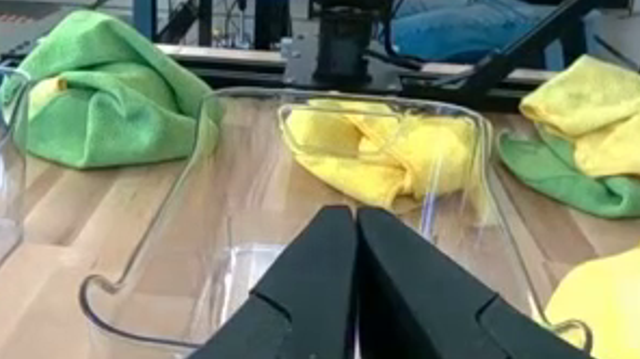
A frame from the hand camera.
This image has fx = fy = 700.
The real width of the green microfiber towel at column 111, row 107 is roughly 169 millimetres.
In this image, the depth of the green microfiber towel at column 111, row 107 is roughly 566 millimetres.
